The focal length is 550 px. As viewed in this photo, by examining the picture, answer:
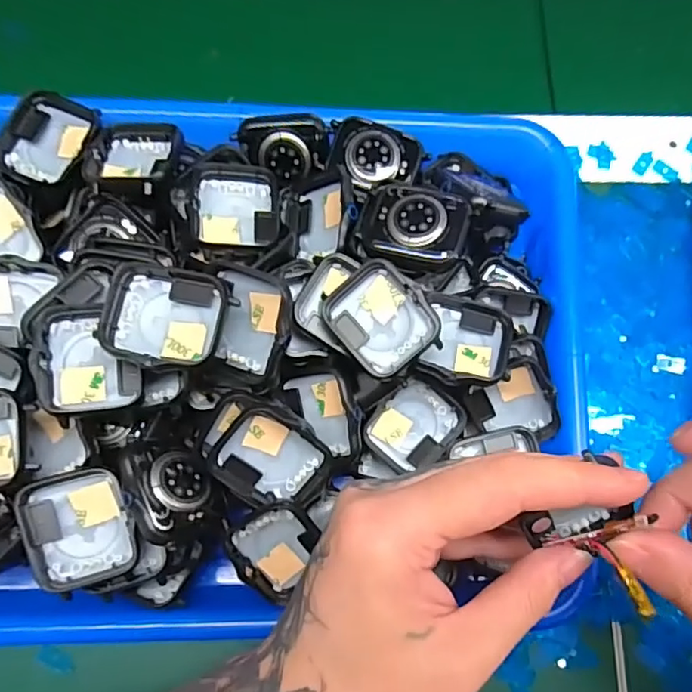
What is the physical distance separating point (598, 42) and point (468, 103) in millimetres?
894

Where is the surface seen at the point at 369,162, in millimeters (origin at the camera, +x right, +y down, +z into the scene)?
(14, -81, 280)

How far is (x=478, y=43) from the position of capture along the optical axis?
2.402 ft

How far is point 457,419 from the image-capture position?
0.839 ft

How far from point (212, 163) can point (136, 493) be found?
0.150 metres

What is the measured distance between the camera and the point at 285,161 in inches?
11.63

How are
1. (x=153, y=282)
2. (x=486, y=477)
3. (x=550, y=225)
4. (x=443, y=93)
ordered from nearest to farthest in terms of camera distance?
(x=486, y=477) < (x=153, y=282) < (x=550, y=225) < (x=443, y=93)

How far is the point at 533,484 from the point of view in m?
0.147

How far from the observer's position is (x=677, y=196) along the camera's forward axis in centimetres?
31.5

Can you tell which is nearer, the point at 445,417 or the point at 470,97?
the point at 445,417

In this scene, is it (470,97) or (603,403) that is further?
(470,97)

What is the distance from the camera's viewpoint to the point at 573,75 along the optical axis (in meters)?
1.431

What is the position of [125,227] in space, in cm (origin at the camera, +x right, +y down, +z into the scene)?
(-9.4, -4.7, 26.9)

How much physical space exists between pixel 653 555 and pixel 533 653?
11.5 centimetres

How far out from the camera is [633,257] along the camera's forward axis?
11.92 inches

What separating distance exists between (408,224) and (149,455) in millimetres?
143

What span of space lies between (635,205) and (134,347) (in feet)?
0.885

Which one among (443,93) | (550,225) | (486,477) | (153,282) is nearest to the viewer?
(486,477)

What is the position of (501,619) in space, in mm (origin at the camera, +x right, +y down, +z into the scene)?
(50, 87, 158)

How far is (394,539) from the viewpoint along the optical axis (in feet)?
0.476

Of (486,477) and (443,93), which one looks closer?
(486,477)

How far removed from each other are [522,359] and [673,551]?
105 mm

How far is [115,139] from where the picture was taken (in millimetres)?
292
